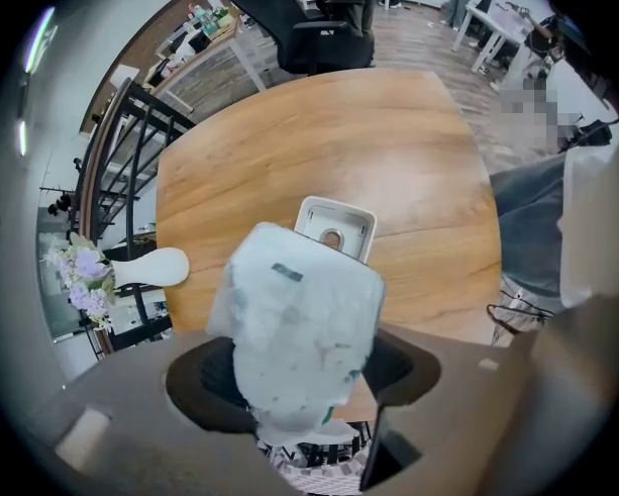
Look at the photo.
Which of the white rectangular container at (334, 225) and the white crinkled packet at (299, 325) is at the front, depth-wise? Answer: the white crinkled packet
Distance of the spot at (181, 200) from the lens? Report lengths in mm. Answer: 371 millimeters
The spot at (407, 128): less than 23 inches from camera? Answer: yes
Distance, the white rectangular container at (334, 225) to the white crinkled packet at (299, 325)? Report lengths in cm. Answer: 23.8 centimeters
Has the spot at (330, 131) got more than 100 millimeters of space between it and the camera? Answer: yes
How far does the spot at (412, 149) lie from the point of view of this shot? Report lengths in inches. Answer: 10.1 inches
